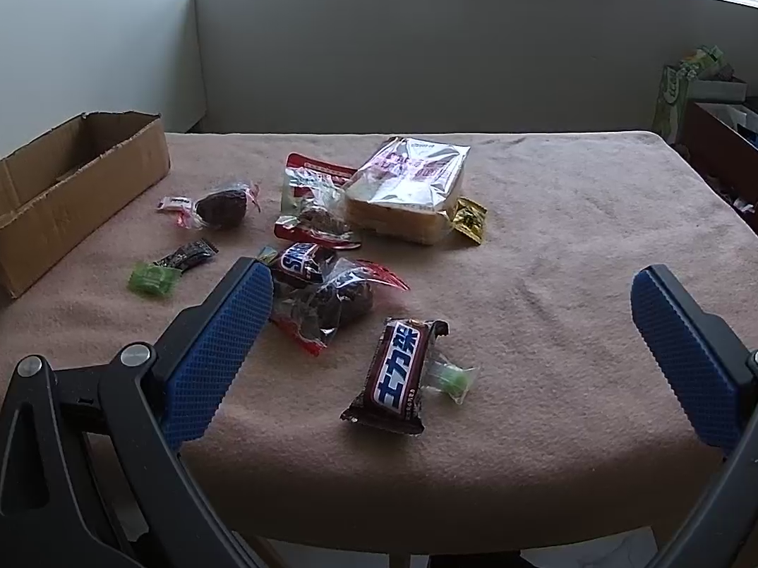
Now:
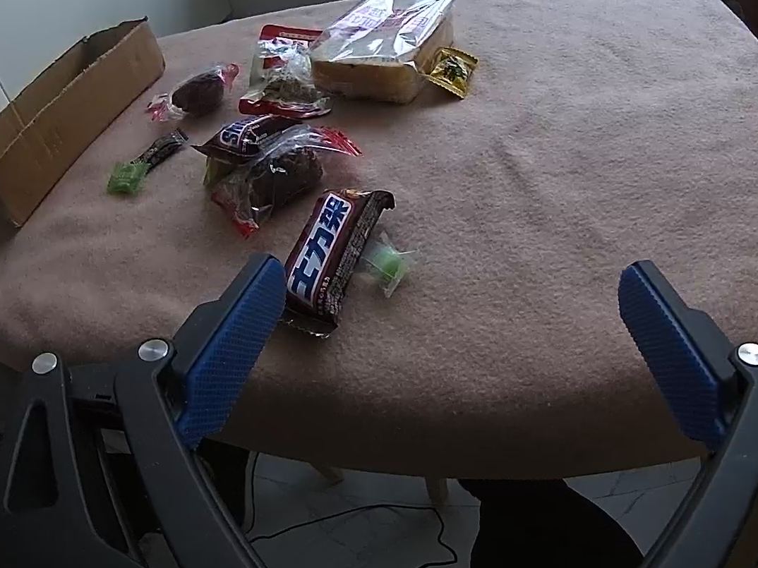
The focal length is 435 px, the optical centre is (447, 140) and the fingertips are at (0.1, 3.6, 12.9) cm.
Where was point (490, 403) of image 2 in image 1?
[550, 474]
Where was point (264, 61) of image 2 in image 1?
[294, 190]
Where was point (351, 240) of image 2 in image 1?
[424, 360]
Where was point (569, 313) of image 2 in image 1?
[596, 406]
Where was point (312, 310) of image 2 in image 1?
[399, 416]
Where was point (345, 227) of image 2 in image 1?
[418, 350]
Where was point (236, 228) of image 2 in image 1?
[299, 345]
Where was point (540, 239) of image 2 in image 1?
[565, 356]
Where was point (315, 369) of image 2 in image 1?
[403, 463]
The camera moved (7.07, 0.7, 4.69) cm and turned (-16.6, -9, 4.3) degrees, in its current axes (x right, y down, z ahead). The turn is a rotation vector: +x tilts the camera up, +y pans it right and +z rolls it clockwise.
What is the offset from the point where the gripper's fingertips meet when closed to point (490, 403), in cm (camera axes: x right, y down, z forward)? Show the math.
Same point in image 1: (550, 474)
Lens distortion: too large to triangulate
Depth ≈ 13.9 cm
Right of the camera ≈ 1.6 cm
Down from the camera ≈ 9.7 cm
From the fingertips = (right, down, depth) − fingertips = (1.6, 9.7, 13.9) − (0.1, 3.6, 12.9) = (1.5, 6.1, 1.0) cm
Between the fingers? no
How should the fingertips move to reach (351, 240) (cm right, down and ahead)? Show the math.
Same point in image 1: (424, 360)
Lens distortion: noticeable, but triangulation still works here
Without the rotation = (424, 360) rotated by (16.6, 9, -4.3) degrees = (503, 218)
Shift in x = 503 − 351 = 152 px
Pixels from centre = 503 − 447 = 56 px
Depth = (focal length × move right − pixels from centre × move ahead) ÷ shift = (435 × 7.07 − 56 × 4.69) ÷ 152 = (3075.45 − 262.64) ÷ 152 = 2812.81 ÷ 152 = 18.5 cm
Right of the camera ≈ -4.3 cm
Down from the camera ≈ 4.4 cm
From the fingertips = (right, down, depth) − fingertips = (-4.3, 4.4, 18.5) − (0.1, 3.6, 12.9) = (-4.4, 0.8, 5.6) cm
Between the fingers? no
